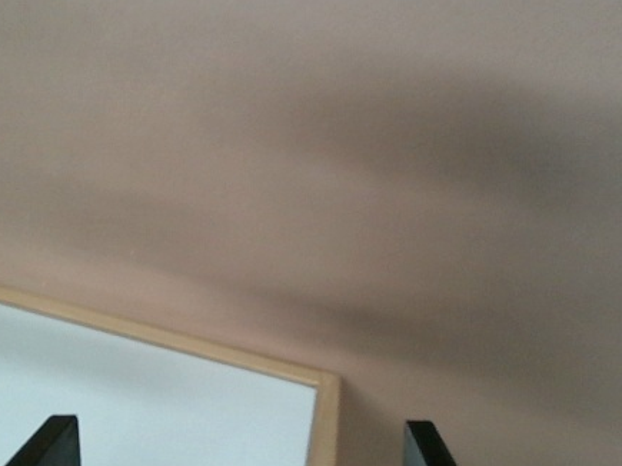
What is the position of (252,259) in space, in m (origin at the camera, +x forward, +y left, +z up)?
(0.266, 0.029, -0.013)

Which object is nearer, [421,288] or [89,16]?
[89,16]

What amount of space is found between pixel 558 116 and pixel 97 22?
0.639 ft

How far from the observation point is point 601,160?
0.23m

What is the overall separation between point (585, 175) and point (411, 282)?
0.286ft

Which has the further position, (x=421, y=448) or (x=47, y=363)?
(x=47, y=363)

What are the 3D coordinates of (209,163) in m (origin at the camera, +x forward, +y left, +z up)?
(0.249, 0.046, 0.031)

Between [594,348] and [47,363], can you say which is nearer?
[47,363]

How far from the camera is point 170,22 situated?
226 mm

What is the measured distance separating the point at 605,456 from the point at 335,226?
190mm

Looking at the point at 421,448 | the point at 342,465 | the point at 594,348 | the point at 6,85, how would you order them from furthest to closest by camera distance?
the point at 342,465 > the point at 594,348 > the point at 6,85 > the point at 421,448

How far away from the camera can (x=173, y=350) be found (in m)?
0.28

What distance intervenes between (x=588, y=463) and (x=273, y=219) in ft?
0.69

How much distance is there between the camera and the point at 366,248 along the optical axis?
259 millimetres

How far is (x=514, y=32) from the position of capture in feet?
0.71

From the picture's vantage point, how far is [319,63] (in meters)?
0.23

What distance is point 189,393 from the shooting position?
9.94 inches

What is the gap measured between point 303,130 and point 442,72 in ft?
0.20

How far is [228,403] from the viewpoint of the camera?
9.94 inches

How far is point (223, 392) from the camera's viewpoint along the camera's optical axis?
0.26m

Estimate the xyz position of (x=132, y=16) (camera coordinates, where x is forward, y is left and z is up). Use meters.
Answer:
(0.226, 0.075, 0.091)

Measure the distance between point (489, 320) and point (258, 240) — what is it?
0.12m

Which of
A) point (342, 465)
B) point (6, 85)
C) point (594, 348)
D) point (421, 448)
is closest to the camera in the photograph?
point (421, 448)
